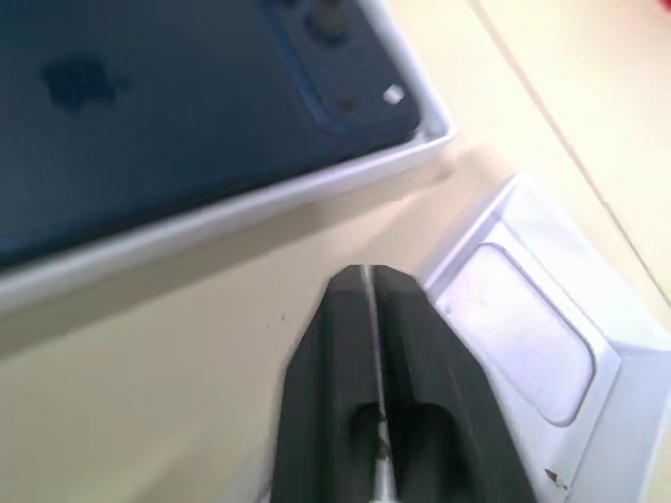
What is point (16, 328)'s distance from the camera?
10.3cm

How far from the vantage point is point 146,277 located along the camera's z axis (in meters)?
0.118

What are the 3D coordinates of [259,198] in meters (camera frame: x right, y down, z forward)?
(-0.022, -0.017, 0.132)

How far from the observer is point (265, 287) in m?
0.131

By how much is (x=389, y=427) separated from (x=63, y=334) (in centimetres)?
9.0

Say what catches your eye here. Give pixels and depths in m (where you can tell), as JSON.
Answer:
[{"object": "thin white insert", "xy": [545, 347], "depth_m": 0.167}, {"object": "phone", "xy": [158, 116]}]

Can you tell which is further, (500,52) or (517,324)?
(500,52)

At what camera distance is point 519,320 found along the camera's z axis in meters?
0.166

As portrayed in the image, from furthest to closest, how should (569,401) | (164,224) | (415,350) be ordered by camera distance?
(569,401), (164,224), (415,350)

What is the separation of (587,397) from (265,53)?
0.182m

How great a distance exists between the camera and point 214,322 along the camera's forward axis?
0.122 m

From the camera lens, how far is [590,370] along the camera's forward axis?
17.1 centimetres

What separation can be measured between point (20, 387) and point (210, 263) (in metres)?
0.056

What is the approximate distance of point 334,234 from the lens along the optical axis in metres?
0.148

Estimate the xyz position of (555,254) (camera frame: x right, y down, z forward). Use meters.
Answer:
(0.096, 0.001, 0.175)

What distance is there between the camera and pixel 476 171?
19.2cm

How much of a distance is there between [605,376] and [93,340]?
192 millimetres

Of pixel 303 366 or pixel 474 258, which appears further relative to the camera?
pixel 474 258
